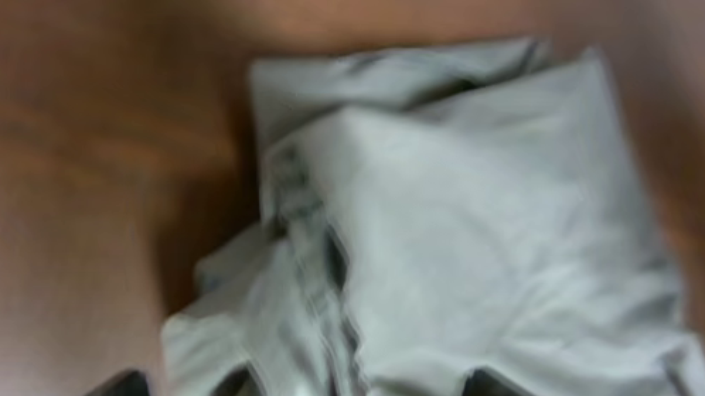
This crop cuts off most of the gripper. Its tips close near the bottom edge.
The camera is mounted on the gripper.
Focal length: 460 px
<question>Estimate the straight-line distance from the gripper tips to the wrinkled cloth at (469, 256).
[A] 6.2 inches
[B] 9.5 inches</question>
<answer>A</answer>
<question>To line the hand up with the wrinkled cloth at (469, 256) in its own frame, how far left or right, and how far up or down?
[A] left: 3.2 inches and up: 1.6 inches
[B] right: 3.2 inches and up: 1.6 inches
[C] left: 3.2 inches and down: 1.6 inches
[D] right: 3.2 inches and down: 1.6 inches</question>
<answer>D</answer>
